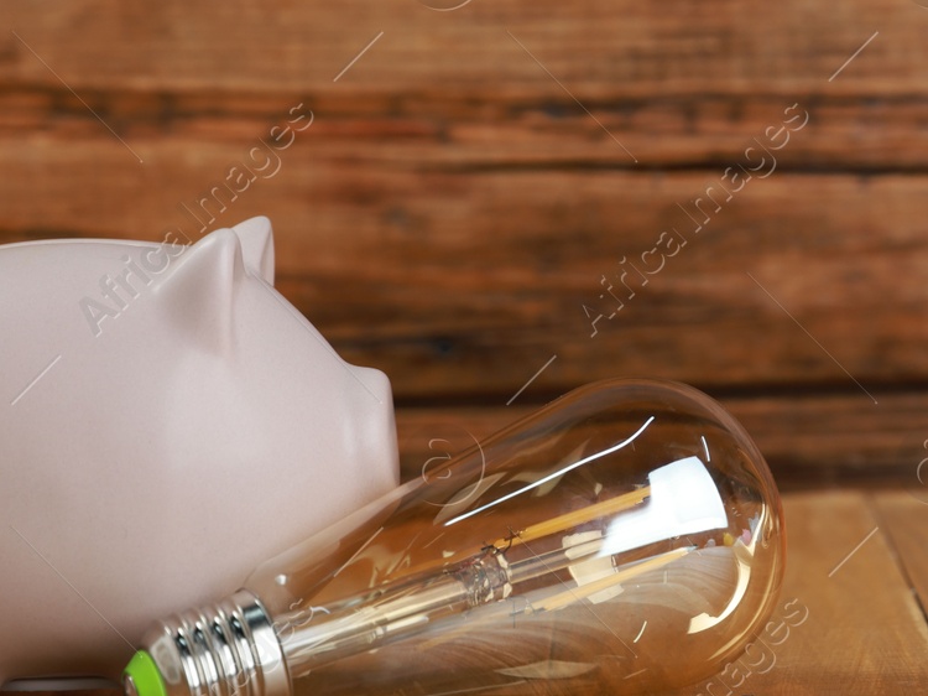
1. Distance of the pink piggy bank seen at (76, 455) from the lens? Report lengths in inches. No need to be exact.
around 16 in
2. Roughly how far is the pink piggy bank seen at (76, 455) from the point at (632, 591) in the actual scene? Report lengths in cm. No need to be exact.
around 11 cm
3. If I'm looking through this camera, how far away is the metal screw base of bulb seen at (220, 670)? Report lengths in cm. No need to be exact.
around 42 cm
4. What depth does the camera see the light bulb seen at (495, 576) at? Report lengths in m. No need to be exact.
around 0.44 m
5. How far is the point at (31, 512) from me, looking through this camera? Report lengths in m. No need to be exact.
around 0.42 m
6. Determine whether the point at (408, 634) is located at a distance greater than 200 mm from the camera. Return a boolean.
true
